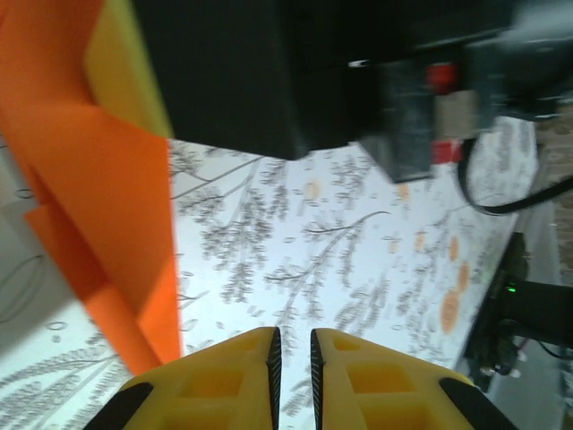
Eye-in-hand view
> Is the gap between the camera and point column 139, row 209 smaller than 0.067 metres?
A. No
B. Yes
A
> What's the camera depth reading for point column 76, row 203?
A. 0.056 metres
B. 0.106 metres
B
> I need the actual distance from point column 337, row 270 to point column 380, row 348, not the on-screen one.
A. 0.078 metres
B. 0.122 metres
B
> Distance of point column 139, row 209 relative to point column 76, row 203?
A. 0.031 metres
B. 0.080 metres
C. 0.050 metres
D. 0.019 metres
D
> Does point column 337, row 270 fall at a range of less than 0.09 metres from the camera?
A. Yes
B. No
B
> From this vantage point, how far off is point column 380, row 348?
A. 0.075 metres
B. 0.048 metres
A
